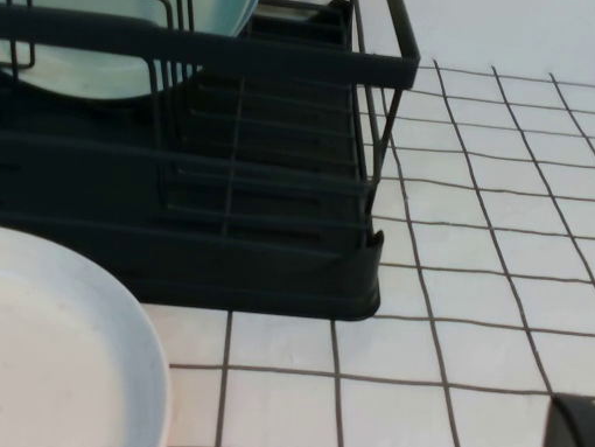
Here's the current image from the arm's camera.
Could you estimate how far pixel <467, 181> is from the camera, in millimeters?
Around 469 millimeters.
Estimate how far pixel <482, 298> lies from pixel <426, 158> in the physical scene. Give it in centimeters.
That's roughly 13.5 centimeters.
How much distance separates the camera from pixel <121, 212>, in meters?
It's about 0.359 meters away.
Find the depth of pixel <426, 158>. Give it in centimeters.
I'd say 48.4 centimeters.
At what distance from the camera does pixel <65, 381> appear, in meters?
Somewhere near 0.279 meters.
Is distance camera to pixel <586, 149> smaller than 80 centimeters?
Yes
